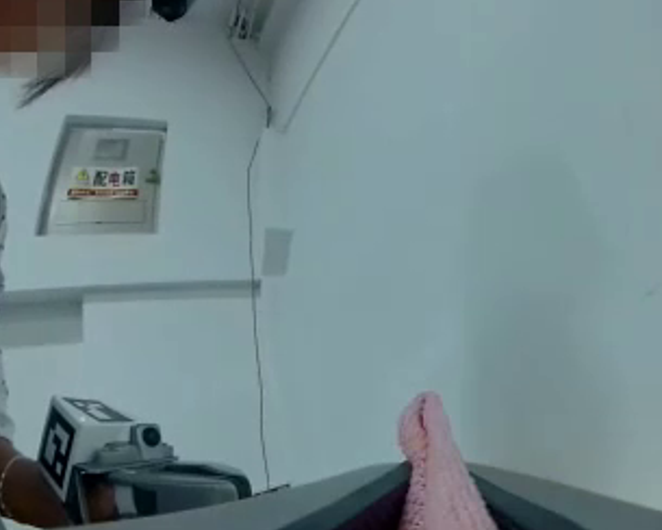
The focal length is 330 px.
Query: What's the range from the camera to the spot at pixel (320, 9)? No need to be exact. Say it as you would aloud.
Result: one hundred twenty-one centimetres
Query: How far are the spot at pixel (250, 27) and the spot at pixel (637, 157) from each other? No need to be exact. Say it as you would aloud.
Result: two hundred eighteen centimetres
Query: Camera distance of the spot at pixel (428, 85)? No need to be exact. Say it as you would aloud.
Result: sixty-three centimetres
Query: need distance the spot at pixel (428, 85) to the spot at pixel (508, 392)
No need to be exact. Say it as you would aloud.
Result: sixty-two centimetres
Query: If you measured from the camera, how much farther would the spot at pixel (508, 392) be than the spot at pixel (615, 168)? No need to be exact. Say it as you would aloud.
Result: thirteen centimetres
